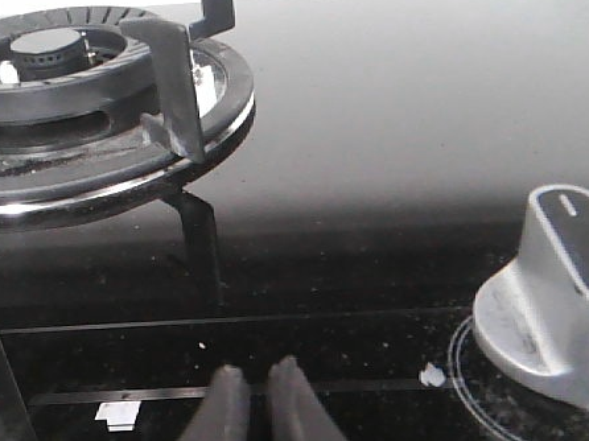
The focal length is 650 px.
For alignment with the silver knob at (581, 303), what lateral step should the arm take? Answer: Right by 6.6 centimeters
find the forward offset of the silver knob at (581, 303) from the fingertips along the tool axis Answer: Approximately 2.1 centimeters
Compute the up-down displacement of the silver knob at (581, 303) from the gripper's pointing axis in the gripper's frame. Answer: Up by 1.1 centimeters
